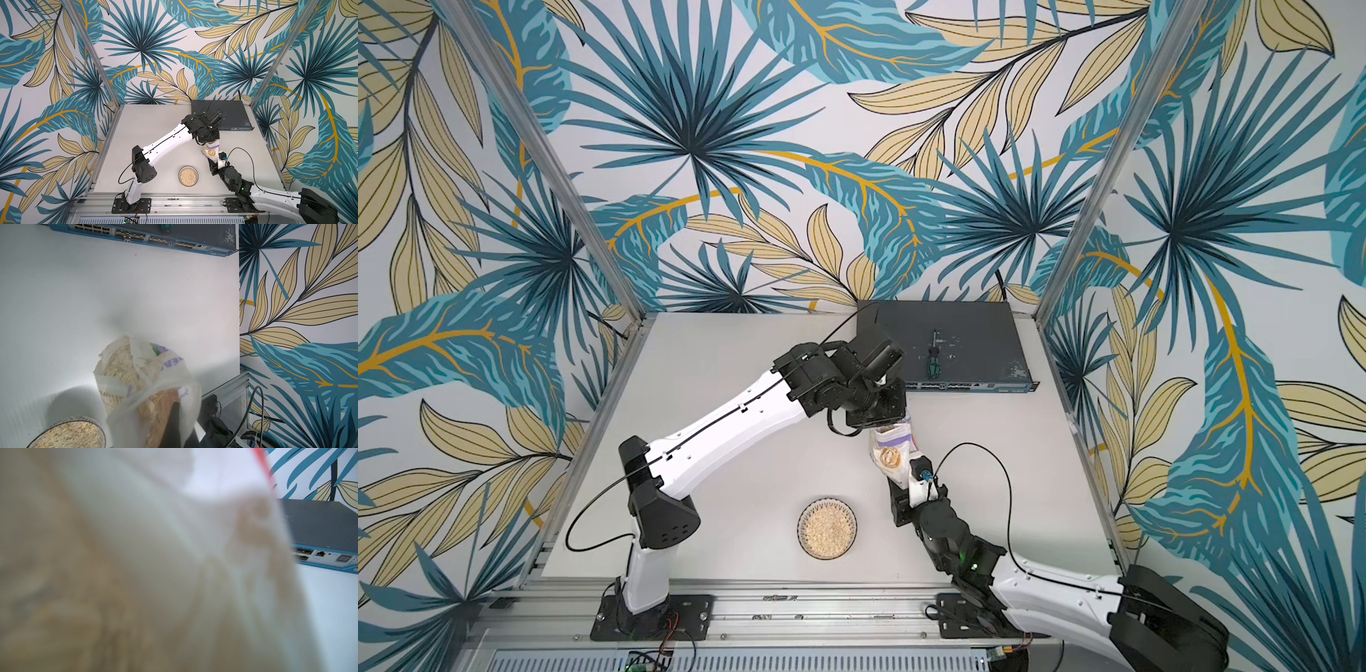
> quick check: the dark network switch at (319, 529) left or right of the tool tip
Right.
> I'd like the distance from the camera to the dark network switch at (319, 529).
29.0 centimetres.
